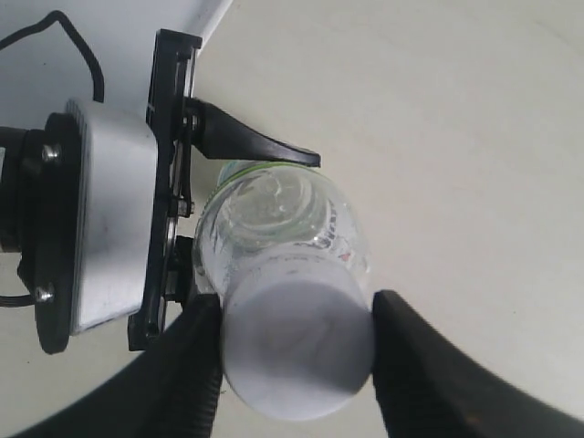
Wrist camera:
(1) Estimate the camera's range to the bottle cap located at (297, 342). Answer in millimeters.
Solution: The camera sees the bottle cap located at (297, 342) at a depth of 101 millimeters.
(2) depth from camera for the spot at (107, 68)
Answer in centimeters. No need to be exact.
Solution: The distance between the lens and the spot at (107, 68) is 32 centimeters.
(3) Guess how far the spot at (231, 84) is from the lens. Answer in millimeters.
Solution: The distance between the lens and the spot at (231, 84) is 323 millimeters.
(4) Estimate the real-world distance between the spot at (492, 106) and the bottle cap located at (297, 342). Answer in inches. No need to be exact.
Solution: Straight-line distance, the spot at (492, 106) to the bottle cap located at (297, 342): 12 inches.
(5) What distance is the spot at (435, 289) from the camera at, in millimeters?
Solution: In camera coordinates, the spot at (435, 289) has a depth of 340 millimeters.
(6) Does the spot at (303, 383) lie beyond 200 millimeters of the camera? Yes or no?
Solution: no
